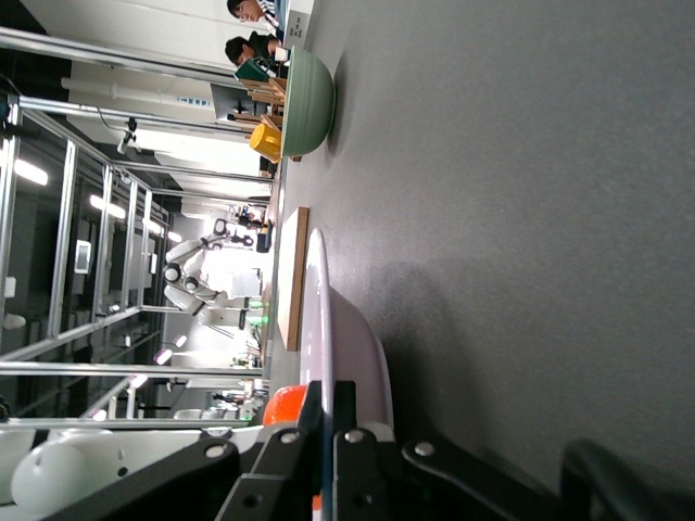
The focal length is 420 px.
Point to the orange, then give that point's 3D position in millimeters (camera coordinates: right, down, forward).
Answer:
(283, 406), at (-33, 70, 204)

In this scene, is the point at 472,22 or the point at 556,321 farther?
the point at 472,22

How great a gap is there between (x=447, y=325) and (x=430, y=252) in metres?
0.037

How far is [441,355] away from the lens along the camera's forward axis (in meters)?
0.171

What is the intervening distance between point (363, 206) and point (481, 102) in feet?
0.560

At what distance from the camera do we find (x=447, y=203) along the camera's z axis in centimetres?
17.8

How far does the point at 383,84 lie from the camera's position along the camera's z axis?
29.2 cm

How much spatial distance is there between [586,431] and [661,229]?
0.048 m

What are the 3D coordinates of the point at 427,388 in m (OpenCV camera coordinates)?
(0.033, 0.054, 0.181)

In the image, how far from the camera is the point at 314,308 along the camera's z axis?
10.85 inches

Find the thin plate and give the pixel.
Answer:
[317, 315]

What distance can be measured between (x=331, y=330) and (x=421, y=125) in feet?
0.381

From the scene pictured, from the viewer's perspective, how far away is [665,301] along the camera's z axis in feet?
0.263

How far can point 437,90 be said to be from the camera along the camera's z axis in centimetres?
19.9

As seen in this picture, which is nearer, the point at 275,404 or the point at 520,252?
the point at 520,252

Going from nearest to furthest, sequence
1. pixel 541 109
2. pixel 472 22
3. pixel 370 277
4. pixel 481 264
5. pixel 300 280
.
pixel 541 109
pixel 481 264
pixel 472 22
pixel 370 277
pixel 300 280

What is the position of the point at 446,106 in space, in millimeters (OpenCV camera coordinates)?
(43, -69, 186)

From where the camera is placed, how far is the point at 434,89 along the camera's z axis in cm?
20.2

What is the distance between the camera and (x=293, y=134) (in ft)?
1.584
